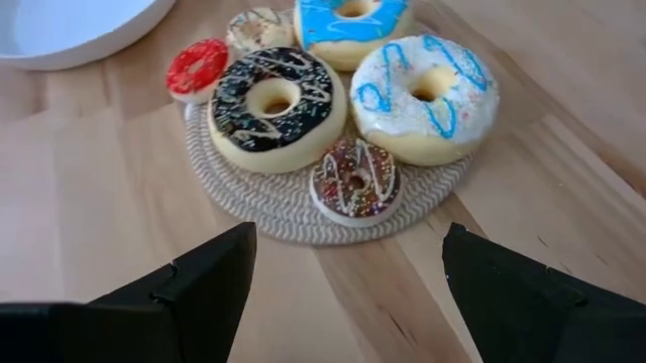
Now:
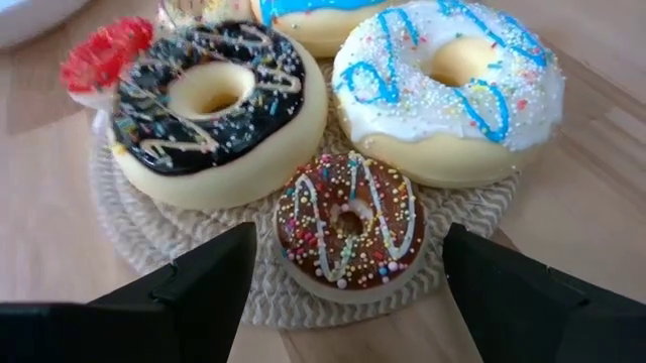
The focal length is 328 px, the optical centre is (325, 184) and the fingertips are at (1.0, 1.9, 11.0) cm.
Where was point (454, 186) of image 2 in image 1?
[424, 164]
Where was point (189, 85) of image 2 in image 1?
[257, 92]
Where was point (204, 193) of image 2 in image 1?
[270, 163]
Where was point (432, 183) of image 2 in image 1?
[410, 162]
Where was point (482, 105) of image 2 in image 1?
[441, 115]
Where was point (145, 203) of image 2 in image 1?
[227, 168]
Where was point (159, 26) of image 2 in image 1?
[230, 45]
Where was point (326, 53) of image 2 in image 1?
[347, 69]
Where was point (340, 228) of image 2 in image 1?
[350, 184]
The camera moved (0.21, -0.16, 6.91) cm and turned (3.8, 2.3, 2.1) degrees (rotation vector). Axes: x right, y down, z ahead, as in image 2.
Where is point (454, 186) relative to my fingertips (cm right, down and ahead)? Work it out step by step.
In image 1: (424, 164)
Lens distortion: small
With the camera's turn undone = (424, 164) rotated by (-3.8, -2.3, -2.1) degrees = (409, 183)
Disparity in x = 409 − 454 = -45 px
Pixels from centre = 409 − 325 = 84 px
Depth = (focal length × move right − pixels from centre × move ahead) ÷ disparity = (328 × 0.21 − 84 × 6.91) ÷ (-45) = (68.88 − 580.44) ÷ (-45) = -511.56 ÷ (-45) = 11.4 cm
Right of the camera = (x − centre x) × depth ÷ focal length = (454 − 325) × 11.4 ÷ 328 = 4.5 cm
Down from the camera = (y − centre y) × depth ÷ focal length = (186 − 184) × 11.4 ÷ 328 = 0.1 cm
Offset = (right, down, depth) − fingertips = (4.5, 0.1, 11.4) − (1.0, 1.9, 11.0) = (3.5, -1.8, 0.4) cm
If I closed now, would that point be between the fingertips? maybe
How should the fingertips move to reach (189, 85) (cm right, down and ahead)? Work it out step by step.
In image 1: (257, 92)
Lens distortion: small
With the camera's turn undone = (257, 92) rotated by (-3.8, -2.3, -2.1) degrees = (241, 117)
Disparity in x = 241 − 189 = 52 px
Pixels from centre = 241 − 325 = -84 px
Depth = (focal length × move right − pixels from centre × move ahead) ÷ disparity = (328 × 0.21 − (-84) × 6.91) ÷ 52 = (68.88 − (-580.44)) ÷ 52 = 649.32 ÷ 52 = 12.5 cm
Right of the camera = (x − centre x) × depth ÷ focal length = (189 − 325) × 12.5 ÷ 328 = -5.2 cm
Down from the camera = (y − centre y) × depth ÷ focal length = (85 − 184) × 12.5 ÷ 328 = -3.8 cm
Offset = (right, down, depth) − fingertips = (-5.2, -3.8, 12.5) − (1.0, 1.9, 11.0) = (-6.2, -5.7, 1.5) cm
If I closed now, would that point be between the fingertips? no
